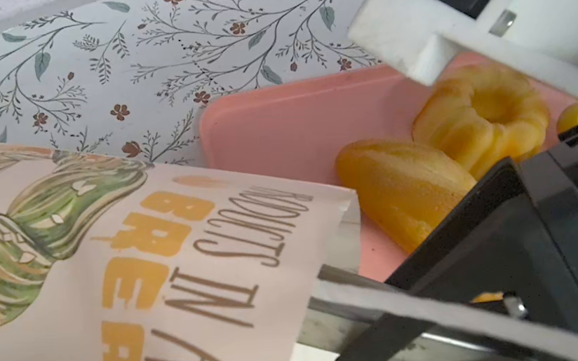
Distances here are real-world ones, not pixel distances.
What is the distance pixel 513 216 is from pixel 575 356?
1.30 inches

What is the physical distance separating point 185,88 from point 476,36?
0.314 m

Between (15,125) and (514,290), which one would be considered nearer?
(514,290)

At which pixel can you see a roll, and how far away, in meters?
[401, 188], 0.359 meters

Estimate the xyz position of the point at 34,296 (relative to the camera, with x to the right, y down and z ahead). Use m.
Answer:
(-0.069, 0.029, 0.115)

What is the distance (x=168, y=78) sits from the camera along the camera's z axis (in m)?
0.433

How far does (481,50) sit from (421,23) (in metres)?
0.018

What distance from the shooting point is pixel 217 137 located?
0.405 meters

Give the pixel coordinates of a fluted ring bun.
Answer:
(482, 121)

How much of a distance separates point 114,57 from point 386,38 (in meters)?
0.339

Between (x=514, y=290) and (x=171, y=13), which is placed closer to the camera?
(x=514, y=290)

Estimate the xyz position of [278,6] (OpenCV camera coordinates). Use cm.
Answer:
(-1.8, -16.2, 50.6)

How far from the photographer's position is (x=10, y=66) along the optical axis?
15.99 inches

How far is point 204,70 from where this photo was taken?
446mm

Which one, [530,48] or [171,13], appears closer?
[530,48]

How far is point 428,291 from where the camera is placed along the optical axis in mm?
151

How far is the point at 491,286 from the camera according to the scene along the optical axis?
13.9cm

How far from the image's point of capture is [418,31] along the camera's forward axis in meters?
0.161

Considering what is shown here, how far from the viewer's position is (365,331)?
0.168m
